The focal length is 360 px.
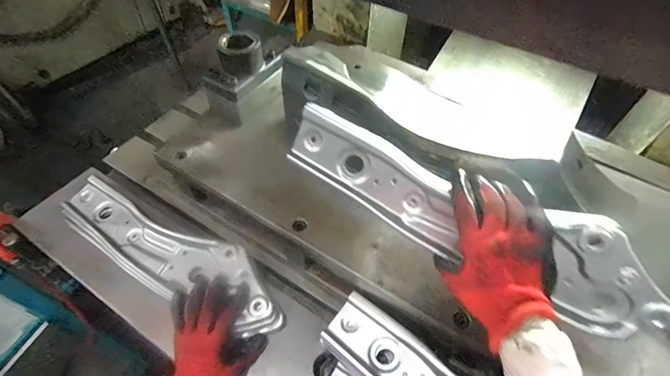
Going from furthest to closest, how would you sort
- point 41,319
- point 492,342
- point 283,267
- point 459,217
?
1. point 41,319
2. point 283,267
3. point 459,217
4. point 492,342

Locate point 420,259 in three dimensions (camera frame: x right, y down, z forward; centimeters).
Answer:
(11.4, 9.6, 47.5)

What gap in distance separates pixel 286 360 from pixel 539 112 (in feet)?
3.108

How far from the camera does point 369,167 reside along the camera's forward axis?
0.426 meters

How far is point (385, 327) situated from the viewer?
480 millimetres

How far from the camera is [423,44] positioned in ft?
4.081

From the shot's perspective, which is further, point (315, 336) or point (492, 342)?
point (315, 336)

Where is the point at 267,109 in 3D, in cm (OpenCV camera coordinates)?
(-12.4, -14.4, 65.5)

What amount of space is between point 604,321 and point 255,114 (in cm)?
56.8

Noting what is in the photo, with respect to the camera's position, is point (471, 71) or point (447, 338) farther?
point (471, 71)

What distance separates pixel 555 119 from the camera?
100.8cm

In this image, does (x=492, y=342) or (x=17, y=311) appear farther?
(x=17, y=311)

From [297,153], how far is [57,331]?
0.788 metres

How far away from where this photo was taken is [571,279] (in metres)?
0.384

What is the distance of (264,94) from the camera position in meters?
0.647

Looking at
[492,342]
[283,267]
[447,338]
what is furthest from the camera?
[283,267]

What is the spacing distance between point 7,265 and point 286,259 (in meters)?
0.553

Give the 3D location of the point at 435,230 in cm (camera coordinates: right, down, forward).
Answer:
(11.6, 4.9, 41.0)

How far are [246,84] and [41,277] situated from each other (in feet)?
1.914

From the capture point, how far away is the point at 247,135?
1.982ft

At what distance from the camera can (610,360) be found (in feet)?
1.384

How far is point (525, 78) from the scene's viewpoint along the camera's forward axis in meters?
1.089

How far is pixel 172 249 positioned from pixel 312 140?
1.061 feet
